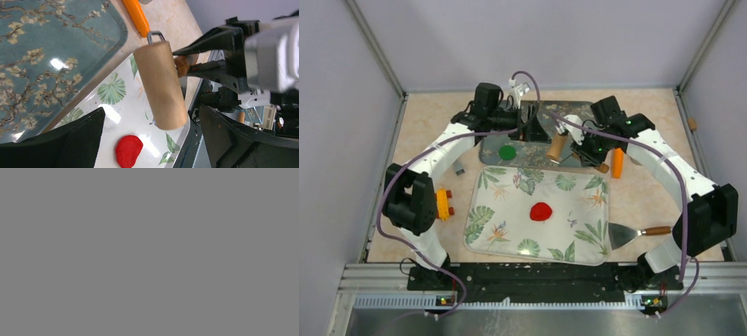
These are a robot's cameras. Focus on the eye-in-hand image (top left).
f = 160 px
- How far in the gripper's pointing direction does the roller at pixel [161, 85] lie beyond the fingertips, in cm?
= 3.0
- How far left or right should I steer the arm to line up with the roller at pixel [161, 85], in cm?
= 0.7 to the right
